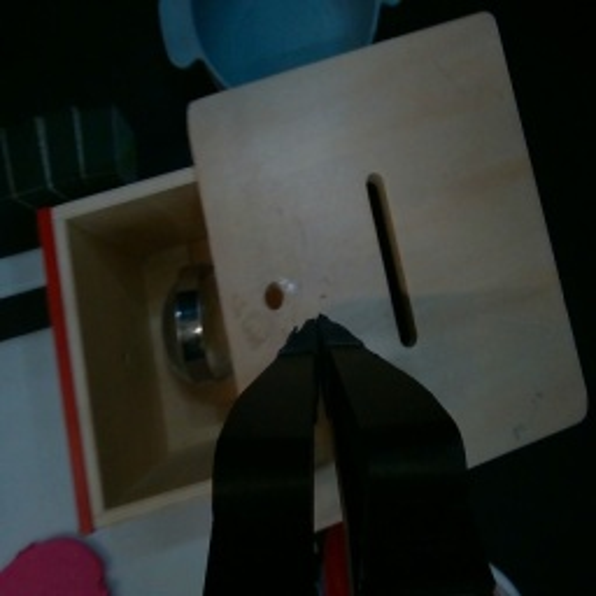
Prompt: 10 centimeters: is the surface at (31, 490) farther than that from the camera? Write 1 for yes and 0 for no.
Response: 1

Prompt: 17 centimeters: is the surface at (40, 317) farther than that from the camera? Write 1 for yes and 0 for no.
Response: 1

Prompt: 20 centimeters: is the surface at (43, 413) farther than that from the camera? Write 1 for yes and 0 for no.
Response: 1

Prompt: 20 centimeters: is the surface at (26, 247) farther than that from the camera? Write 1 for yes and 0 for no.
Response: 1

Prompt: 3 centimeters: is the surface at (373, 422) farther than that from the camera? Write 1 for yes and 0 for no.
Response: 1

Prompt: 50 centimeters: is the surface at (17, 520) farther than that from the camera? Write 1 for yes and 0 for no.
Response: 0

